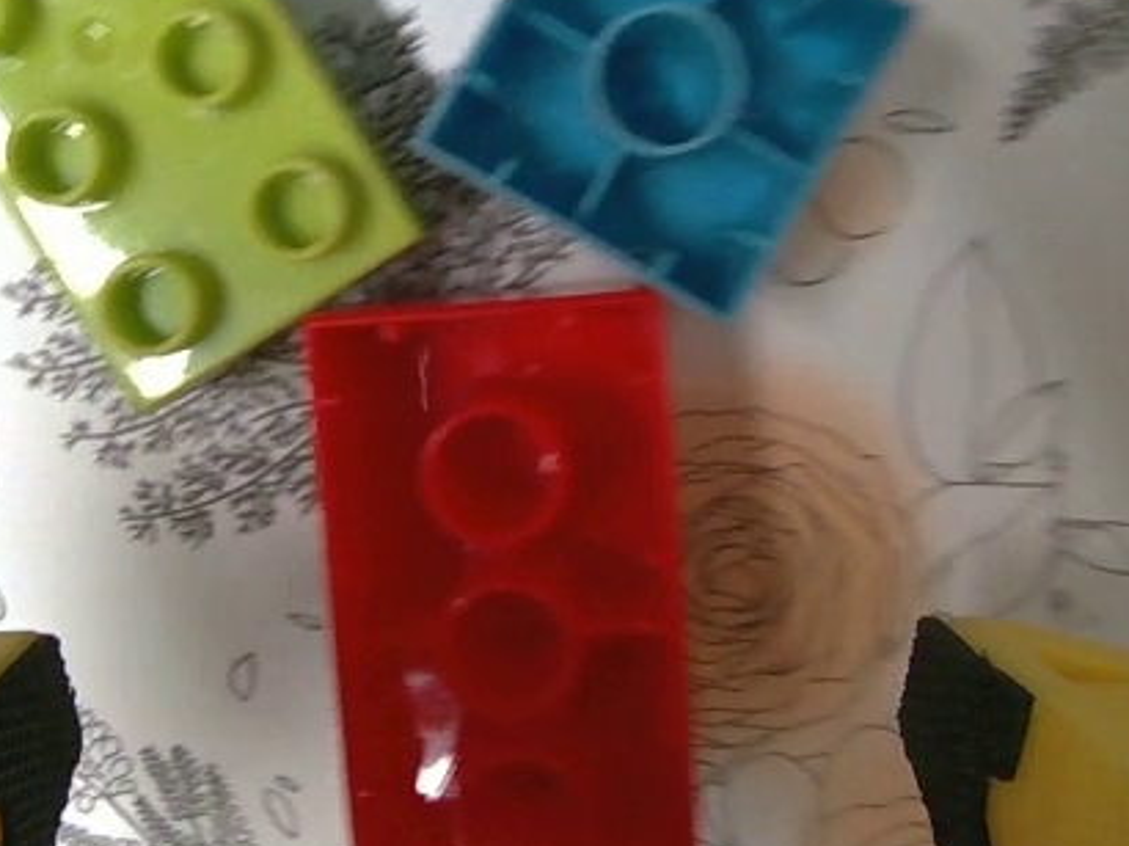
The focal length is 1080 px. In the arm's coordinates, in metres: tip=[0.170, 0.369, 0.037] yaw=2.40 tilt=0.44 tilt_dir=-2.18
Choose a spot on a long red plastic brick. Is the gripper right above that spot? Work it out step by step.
Long red plastic brick: at (513, 626)
Going straight down, the gripper lands at: (491, 660)
Offset right in the picture ≈ 0.002 m
Offset up in the picture ≈ 0.003 m
Picture right, in the arm's axes = (cos(yaw), sin(yaw)) = (cos(2.40), sin(2.40)) = (-0.737, 0.675)
Picture up, in the arm's axes = (-sin(yaw), cos(yaw)) = (-0.675, -0.737)
Move = offset right · picture right + offset up · picture up = 0.002 · (-0.737, 0.675) + 0.003 · (-0.675, -0.737) = (-0.003, -0.001) m
New position = tip + move = (0.170, 0.369) + (-0.003, -0.001) = (0.167, 0.368) m
Distance to move = √((-0.003)² + (-0.001)²) = 0.003 m
Lined up (within 0.02 m)? 0.003 < 0.02, so yes
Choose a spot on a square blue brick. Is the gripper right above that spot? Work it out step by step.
Square blue brick: at (670, 75)
Going straight down, the gripper lands at: (491, 660)
Offset right in the picture ≈ 0.016 m
Offset up in the picture ≈ 0.053 m
Picture right, in the arm's axes = (cos(yaw), sin(yaw)) = (cos(2.40), sin(2.40)) = (-0.737, 0.675)
Picture up, in the arm's axes = (-sin(yaw), cos(yaw)) = (-0.675, -0.737)
Move = offset right · picture right + offset up · picture up = 0.016 · (-0.737, 0.675) + 0.053 · (-0.675, -0.737) = (-0.048, -0.028) m
New position = tip + move = (0.170, 0.369) + (-0.048, -0.028) = (0.122, 0.341) m
Distance to move = √((-0.048)² + (-0.028)²) = 0.056 m
Lined up (within 0.02 m)? 0.056 ≥ 0.02, so no
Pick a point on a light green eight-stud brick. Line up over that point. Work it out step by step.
Light green eight-stud brick: at (97, 34)
Going straight down, the gripper lands at: (491, 660)
Offset right in the picture ≈ -0.036 m
Offset up in the picture ≈ 0.058 m
Picture right, in the arm's axes = (cos(yaw), sin(yaw)) = (cos(2.40), sin(2.40)) = (-0.737, 0.675)
Picture up, in the arm's axes = (-sin(yaw), cos(yaw)) = (-0.675, -0.737)
Move = offset right · picture right + offset up · picture up = -0.036 · (-0.737, 0.675) + 0.058 · (-0.675, -0.737) = (-0.013, -0.067) m
New position = tip + move = (0.170, 0.369) + (-0.013, -0.067) = (0.157, 0.302) m
Distance to move = √((-0.013)² + (-0.067)²) = 0.068 m
Lined up already (within 0.02 m)? 0.068 ≥ 0.02, so no
